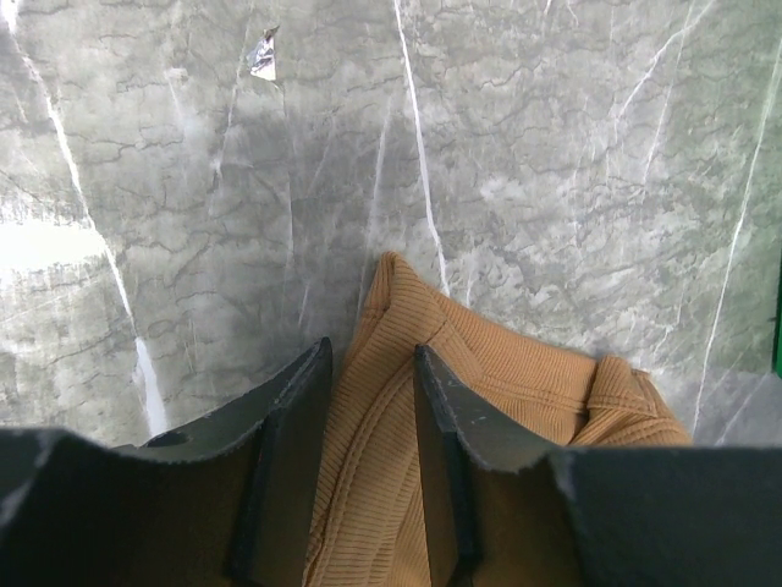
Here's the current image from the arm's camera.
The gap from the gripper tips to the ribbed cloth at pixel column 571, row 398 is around 9.4 cm.
